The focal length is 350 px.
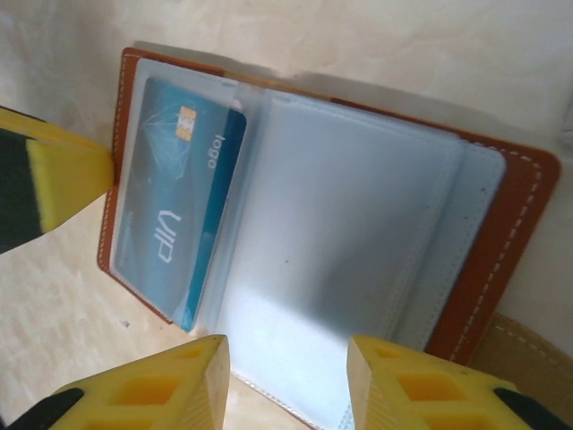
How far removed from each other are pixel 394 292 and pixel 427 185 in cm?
2.9

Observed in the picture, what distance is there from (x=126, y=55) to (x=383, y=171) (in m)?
0.116

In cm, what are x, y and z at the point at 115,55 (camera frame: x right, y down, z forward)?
(-7.7, -7.3, 15.6)

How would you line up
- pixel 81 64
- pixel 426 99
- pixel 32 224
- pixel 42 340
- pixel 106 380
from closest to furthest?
pixel 106 380, pixel 426 99, pixel 32 224, pixel 81 64, pixel 42 340

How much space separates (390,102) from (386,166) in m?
0.019

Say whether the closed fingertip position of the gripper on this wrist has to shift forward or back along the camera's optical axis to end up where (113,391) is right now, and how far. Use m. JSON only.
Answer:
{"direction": "back", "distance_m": 0.029}

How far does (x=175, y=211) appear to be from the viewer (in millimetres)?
133

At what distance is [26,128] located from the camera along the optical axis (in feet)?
0.447

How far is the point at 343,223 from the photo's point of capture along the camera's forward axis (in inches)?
3.89

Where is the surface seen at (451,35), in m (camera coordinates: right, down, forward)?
(0.041, -0.046, 0.087)

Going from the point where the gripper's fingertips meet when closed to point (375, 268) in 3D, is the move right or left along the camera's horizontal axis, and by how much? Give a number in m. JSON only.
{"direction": "right", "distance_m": 0.024}

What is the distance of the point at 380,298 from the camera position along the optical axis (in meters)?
0.096

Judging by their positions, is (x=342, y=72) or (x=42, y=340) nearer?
(x=342, y=72)

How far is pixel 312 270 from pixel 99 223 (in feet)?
0.414

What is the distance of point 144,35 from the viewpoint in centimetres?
14.4

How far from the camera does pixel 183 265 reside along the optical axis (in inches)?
5.28

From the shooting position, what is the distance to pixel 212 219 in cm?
12.3

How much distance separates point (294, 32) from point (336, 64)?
19mm

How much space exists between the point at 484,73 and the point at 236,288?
9.6 cm

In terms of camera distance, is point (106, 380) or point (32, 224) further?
point (32, 224)

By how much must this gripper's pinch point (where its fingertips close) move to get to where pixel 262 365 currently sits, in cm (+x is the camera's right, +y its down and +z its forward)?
(-0.9, 1.5, 2.7)

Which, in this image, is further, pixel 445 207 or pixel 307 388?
pixel 307 388

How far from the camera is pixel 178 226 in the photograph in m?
0.133

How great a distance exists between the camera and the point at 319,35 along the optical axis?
0.346 ft

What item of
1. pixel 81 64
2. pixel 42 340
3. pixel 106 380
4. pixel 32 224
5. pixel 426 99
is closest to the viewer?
pixel 106 380

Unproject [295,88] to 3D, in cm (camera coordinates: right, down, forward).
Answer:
(0.3, -4.1, 11.2)

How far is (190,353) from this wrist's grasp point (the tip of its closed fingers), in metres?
0.027
